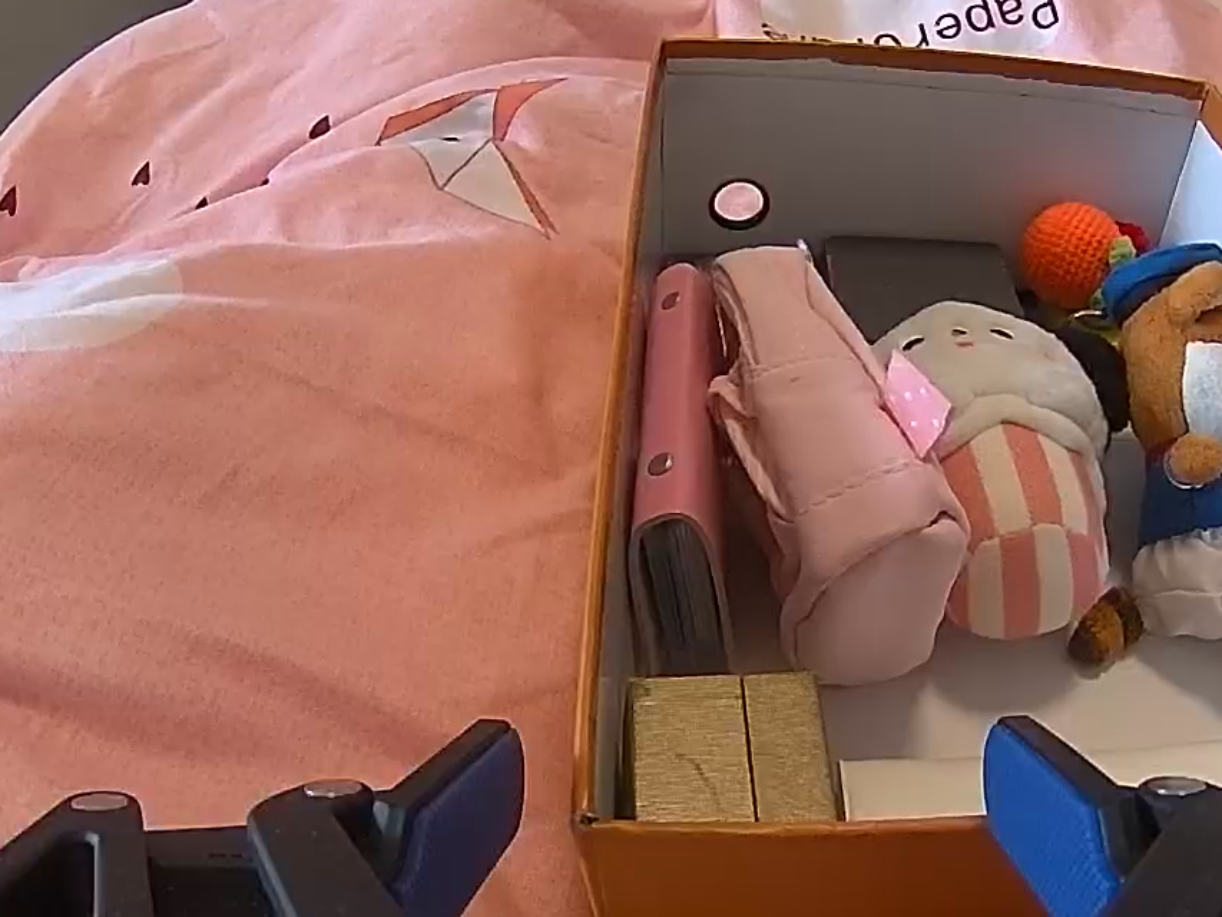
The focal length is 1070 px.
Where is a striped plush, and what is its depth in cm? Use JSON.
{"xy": [1016, 472], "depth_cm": 28.4}
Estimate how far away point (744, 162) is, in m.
0.393
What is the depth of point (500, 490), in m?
0.313
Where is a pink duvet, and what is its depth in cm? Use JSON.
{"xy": [205, 444], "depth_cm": 24.8}
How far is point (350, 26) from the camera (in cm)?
48.9
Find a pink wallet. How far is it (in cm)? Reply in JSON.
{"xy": [675, 444], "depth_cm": 26.2}
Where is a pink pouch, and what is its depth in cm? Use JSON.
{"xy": [834, 472], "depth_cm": 24.5}
